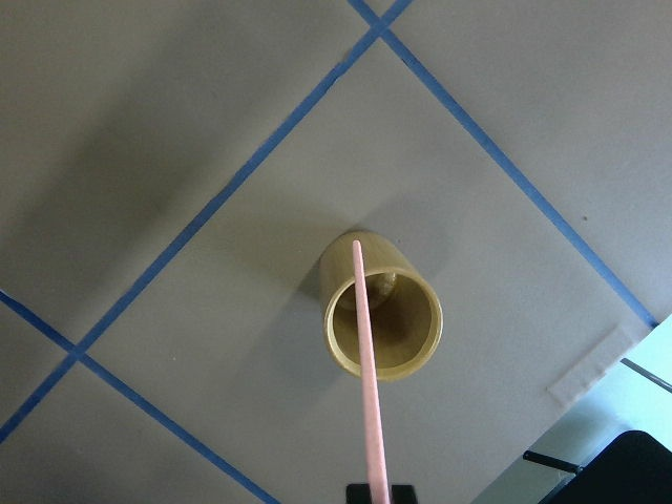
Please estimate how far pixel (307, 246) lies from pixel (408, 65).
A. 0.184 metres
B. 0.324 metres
A. 0.184 metres
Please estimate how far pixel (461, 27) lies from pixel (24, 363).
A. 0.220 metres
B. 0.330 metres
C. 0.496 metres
C. 0.496 metres
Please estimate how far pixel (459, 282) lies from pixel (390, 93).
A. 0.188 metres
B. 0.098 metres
A. 0.188 metres
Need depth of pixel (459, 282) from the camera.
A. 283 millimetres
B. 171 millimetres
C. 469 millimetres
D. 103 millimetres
C. 469 millimetres
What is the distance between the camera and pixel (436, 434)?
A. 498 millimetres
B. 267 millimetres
A. 498 millimetres
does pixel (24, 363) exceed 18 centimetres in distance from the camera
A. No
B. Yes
B. Yes
